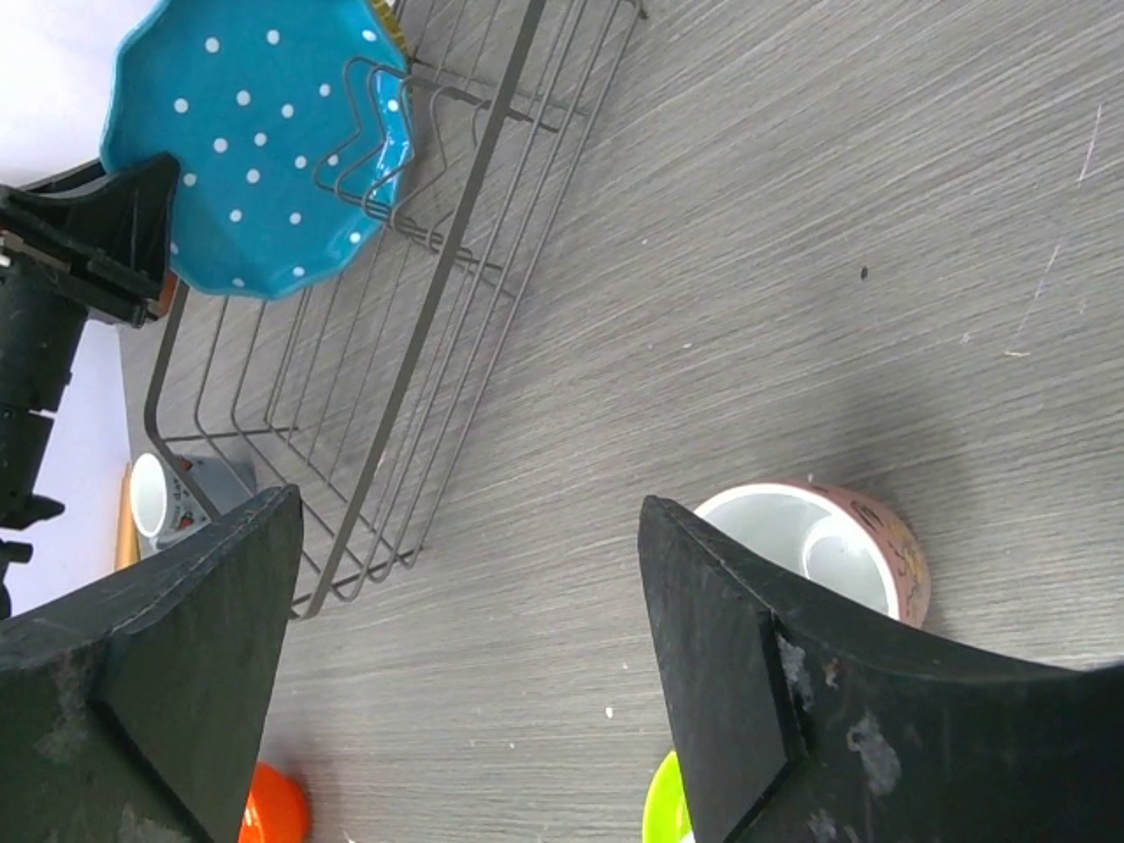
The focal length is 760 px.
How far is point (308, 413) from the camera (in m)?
0.62
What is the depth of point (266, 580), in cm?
12.7
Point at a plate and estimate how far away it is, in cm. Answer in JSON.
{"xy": [255, 83], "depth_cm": 43.5}
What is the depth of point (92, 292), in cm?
37.0
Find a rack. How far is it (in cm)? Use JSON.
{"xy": [334, 394], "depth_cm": 60.1}
